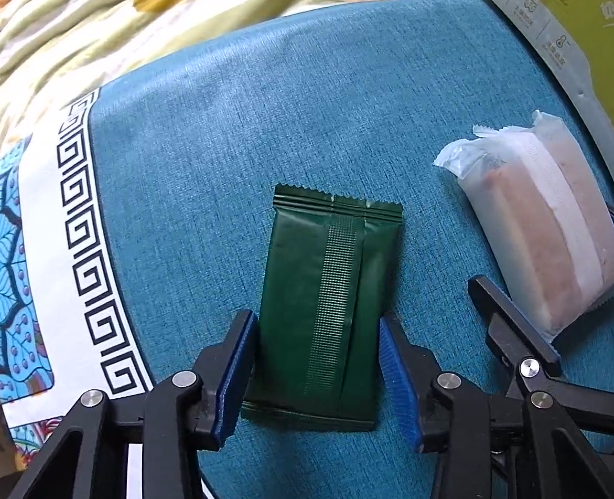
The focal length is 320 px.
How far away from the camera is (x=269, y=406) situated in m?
0.111

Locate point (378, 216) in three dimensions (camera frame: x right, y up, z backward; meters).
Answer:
(0.026, 0.012, -0.117)

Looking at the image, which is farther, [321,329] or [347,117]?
[347,117]

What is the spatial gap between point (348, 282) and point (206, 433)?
0.070m

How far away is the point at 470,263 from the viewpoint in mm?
121

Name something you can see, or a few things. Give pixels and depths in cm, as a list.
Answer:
- dark green packet [332,305]: 11.3 cm
- teal cloth [319,101]: 13.4 cm

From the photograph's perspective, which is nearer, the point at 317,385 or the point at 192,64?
the point at 317,385

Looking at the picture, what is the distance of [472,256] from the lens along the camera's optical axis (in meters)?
0.121

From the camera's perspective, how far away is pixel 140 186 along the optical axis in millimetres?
129

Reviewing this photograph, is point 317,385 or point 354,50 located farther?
point 354,50

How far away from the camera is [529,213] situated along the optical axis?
0.097 m

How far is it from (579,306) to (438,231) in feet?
0.221

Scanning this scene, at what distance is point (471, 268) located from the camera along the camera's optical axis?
120 mm

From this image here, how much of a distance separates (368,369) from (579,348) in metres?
0.112

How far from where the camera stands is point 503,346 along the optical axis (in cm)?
9.1

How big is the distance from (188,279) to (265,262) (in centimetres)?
3.2

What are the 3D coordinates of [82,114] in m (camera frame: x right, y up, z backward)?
(-0.129, 0.075, -0.140)

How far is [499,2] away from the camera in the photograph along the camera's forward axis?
13.7 cm
